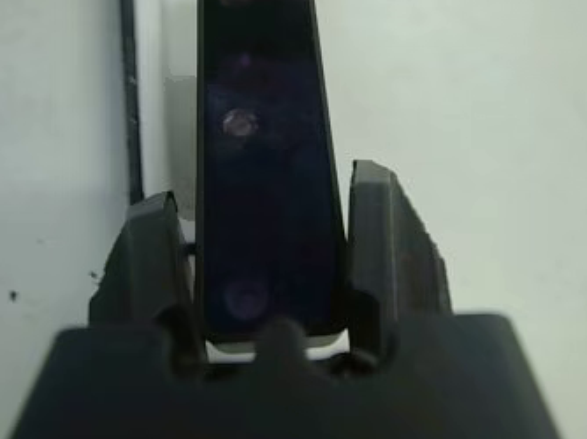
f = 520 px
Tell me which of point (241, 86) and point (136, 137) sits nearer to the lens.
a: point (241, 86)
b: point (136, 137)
a
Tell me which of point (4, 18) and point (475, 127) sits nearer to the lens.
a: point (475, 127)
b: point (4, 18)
b
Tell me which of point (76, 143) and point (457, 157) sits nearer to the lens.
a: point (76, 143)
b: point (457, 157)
a
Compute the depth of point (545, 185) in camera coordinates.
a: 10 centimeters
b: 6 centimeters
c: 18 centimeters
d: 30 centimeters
c
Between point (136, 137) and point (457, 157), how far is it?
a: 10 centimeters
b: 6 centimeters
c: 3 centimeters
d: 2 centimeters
a
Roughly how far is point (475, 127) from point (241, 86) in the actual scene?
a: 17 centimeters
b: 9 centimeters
b
